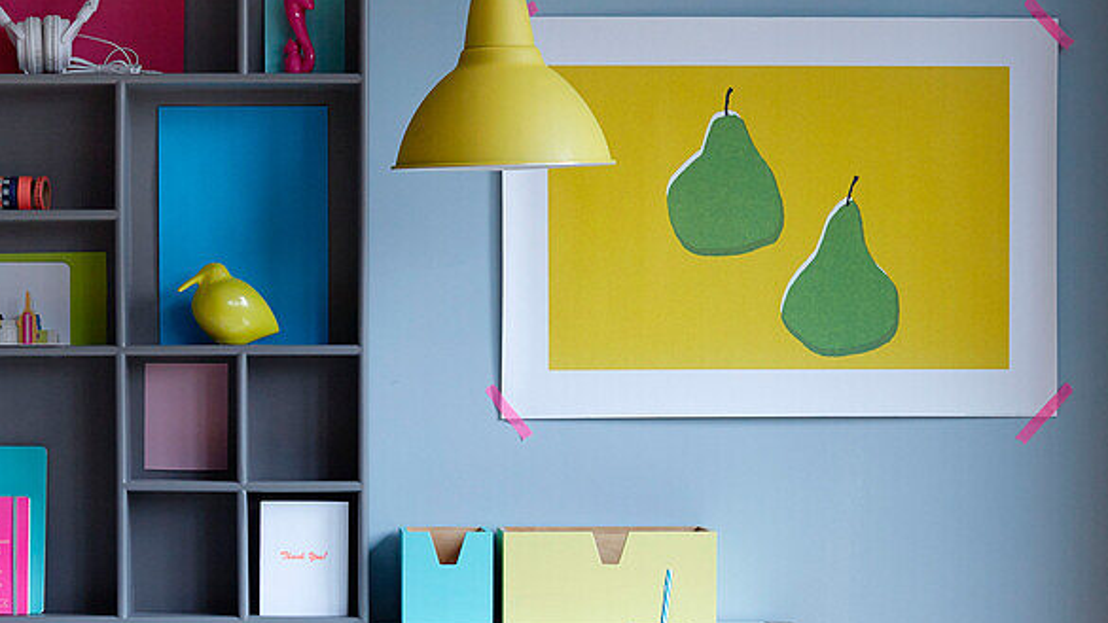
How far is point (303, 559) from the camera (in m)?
3.033
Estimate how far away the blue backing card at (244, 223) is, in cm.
304.3
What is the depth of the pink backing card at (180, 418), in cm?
307.0
